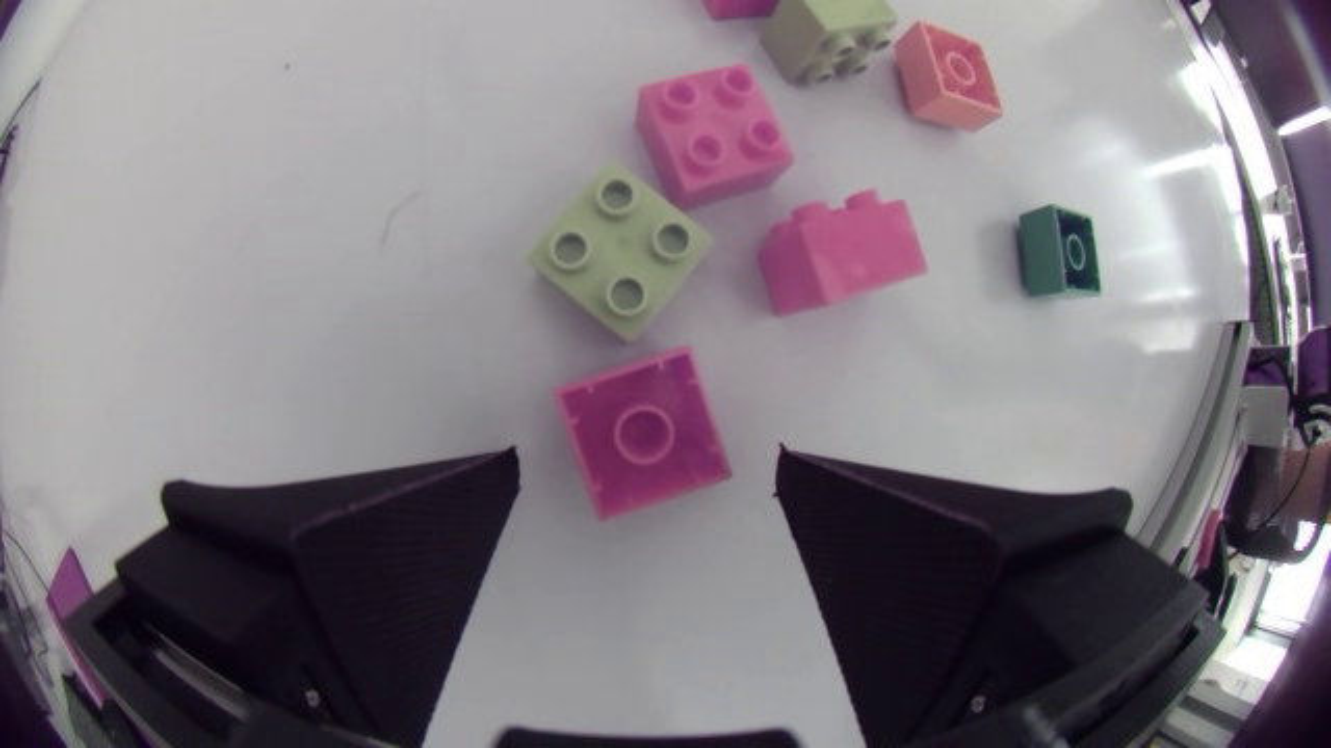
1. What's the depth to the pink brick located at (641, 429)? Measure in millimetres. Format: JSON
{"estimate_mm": 104}
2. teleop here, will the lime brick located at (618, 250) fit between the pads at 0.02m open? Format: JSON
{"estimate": false}
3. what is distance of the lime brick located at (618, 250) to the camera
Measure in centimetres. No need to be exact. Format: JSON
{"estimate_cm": 10}
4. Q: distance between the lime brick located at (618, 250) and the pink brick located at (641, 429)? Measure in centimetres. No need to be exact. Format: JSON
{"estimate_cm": 4}
